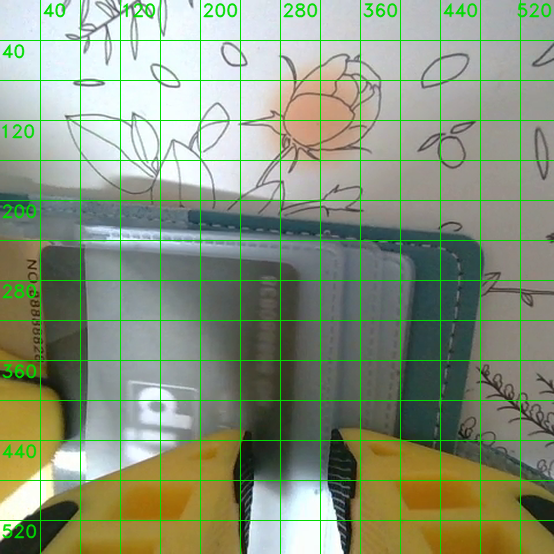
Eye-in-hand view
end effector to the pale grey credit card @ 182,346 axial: 7 millimetres
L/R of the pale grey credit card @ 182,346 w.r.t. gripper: Left
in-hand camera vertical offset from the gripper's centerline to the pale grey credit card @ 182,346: Up 20 millimetres
